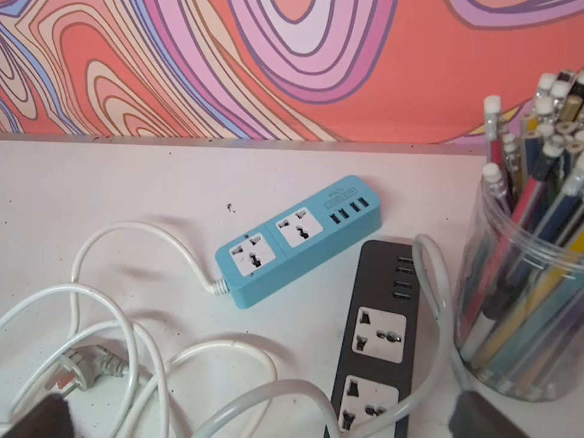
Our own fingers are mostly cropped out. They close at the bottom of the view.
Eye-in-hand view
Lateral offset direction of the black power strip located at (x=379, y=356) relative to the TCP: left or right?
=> right
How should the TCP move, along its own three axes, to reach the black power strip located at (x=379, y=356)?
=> right 8.2 centimeters, down 13.6 centimeters, forward 14.0 centimeters
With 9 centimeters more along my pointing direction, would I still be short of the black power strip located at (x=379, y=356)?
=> yes
